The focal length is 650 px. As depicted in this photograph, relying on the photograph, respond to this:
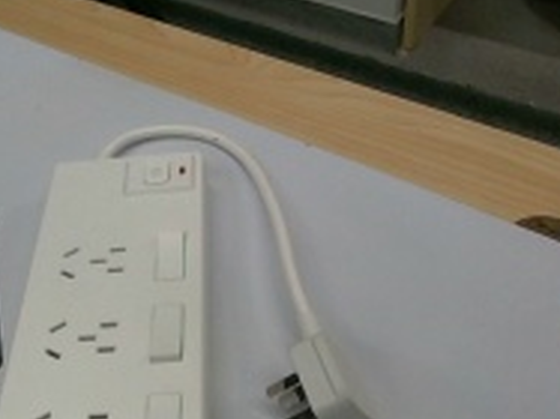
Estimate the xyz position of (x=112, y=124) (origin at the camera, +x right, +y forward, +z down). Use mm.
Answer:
(-112, 427, -57)

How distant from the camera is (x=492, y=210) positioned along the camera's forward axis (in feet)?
1.282

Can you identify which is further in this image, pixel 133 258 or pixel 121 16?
pixel 121 16

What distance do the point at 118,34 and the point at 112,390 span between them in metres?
0.366

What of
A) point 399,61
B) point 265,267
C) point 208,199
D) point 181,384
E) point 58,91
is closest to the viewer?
point 181,384

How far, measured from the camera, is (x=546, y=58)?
154.2cm

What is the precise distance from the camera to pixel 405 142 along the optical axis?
43.6 cm

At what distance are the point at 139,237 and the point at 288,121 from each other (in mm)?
172

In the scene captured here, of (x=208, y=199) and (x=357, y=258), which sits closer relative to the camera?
(x=357, y=258)

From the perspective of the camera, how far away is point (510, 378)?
0.292 meters

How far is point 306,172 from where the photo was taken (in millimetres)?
388

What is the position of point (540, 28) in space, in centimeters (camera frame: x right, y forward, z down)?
(63.3, 163.0, -44.4)

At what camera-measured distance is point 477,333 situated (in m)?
0.308

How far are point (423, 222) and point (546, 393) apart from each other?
0.351 ft

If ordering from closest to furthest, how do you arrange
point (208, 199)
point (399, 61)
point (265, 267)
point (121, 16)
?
point (265, 267) → point (208, 199) → point (121, 16) → point (399, 61)

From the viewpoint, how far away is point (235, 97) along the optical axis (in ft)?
1.567

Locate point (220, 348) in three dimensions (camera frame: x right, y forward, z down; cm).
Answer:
(-2.8, 30.6, 6.5)

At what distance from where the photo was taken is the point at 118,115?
433 mm

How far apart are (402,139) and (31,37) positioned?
0.331 m

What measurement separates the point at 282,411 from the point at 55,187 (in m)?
0.173

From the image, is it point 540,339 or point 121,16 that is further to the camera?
point 121,16

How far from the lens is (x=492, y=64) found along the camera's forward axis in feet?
5.044

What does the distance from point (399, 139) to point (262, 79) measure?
0.393 ft
